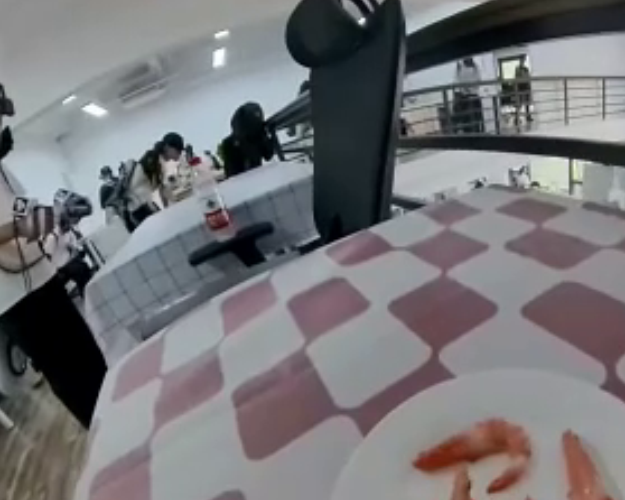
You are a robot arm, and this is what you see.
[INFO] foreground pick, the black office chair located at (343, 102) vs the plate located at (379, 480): plate
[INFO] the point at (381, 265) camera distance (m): 0.349
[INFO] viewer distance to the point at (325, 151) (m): 0.819
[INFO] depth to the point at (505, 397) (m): 0.130
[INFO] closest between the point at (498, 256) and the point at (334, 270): point at (498, 256)
